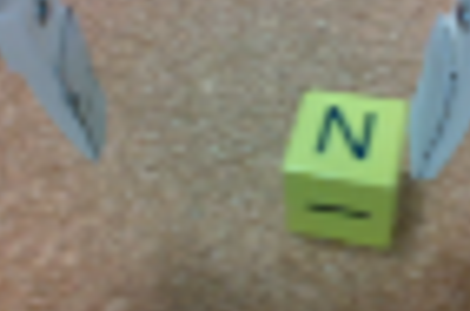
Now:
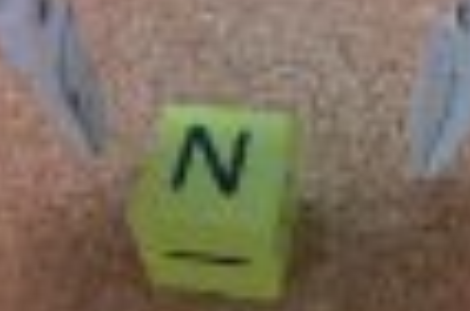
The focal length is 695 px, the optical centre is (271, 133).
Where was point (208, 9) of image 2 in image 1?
[318, 11]
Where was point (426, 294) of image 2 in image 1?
out of view
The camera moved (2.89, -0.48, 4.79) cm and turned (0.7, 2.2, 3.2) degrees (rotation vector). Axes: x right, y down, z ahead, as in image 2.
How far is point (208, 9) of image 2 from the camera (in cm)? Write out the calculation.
Same point in image 1: (318, 11)
Lens distortion: small
Corrected for the turn = (318, 11) rotated by (-0.7, -2.2, -3.2) degrees = (285, 18)
Shift in x = 285 - 208 = 77 px
Pixels from centre = 285 - 271 = 14 px
Depth = (focal length × move right - pixels from centre × move ahead) / shift = (695 × 2.89 - 14 × 4.79) / 77 = (2008.55 - 67.06) / 77 = 1941.49 / 77 = 25.2 cm
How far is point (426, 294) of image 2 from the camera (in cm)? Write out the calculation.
Same point in image 1: out of view, so can't triangulate
Estimated depth ≈ 17.9 cm
